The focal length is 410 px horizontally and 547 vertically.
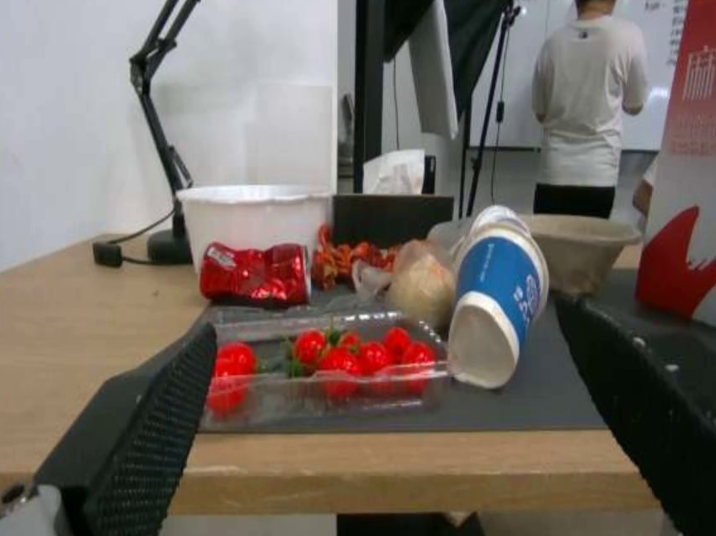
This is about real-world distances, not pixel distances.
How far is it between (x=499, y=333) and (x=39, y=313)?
0.477 m

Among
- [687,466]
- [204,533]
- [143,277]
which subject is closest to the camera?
[687,466]

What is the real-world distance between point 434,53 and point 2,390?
129.1cm

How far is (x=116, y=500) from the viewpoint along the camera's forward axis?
0.224 feet

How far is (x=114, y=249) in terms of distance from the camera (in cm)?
61.6

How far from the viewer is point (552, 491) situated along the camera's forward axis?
240 millimetres

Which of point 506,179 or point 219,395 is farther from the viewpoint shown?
point 506,179

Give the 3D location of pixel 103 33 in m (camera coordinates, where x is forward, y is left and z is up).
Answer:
(0.789, 0.492, 0.341)

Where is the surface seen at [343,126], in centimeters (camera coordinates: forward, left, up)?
(266.1, 9.1, 67.6)

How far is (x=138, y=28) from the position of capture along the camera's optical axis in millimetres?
792

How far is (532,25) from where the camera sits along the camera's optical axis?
8.477ft

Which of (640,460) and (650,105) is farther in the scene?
(650,105)

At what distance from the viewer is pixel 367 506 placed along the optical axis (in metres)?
0.237

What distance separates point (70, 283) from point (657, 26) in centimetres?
327.1

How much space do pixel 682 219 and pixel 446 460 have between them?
40.0 cm

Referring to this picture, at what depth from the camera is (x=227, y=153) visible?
839mm

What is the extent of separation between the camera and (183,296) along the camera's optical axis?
509mm

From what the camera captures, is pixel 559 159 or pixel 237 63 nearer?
pixel 237 63

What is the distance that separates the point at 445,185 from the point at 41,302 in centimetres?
262.3

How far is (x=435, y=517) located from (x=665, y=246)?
905mm

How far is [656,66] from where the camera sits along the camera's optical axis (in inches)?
104.66

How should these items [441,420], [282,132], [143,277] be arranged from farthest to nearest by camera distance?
[282,132] → [143,277] → [441,420]

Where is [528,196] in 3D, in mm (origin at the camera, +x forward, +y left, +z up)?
(3011, -1237, 385)
